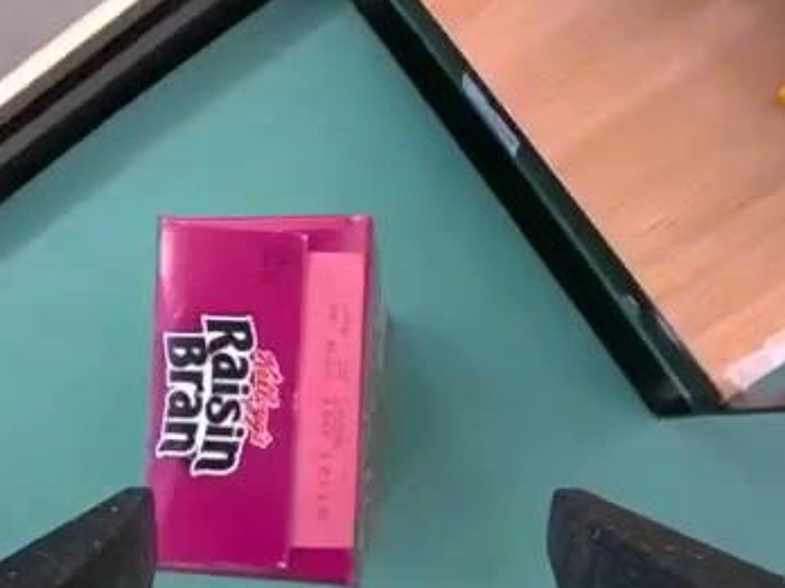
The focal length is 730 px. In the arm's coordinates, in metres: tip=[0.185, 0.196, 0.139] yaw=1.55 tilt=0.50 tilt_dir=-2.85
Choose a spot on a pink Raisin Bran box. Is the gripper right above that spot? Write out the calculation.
Pink Raisin Bran box: at (262, 402)
Where the gripper would land: (366, 513)
Offset right in the image ≈ -0.018 m
Offset up in the image ≈ 0.021 m
Image right, in the arm's axes = (cos(yaw), sin(yaw)) = (cos(1.55), sin(1.55)) = (0.021, 1.000)
Image up, in the arm's axes = (-sin(yaw), cos(yaw)) = (-1.000, 0.021)
Move = offset right × image right + offset up × image up = -0.018 × (0.021, 1.000) + 0.021 × (-1.000, 0.021) = (-0.021, -0.018) m
Goal = tip + move = (0.185, 0.196) + (-0.021, -0.018) = (0.164, 0.178) m
Length of the move = √((-0.021)² + (-0.018)²) = 0.028 m
Lined up (within 0.02 m)? 0.028 ≥ 0.02, so no
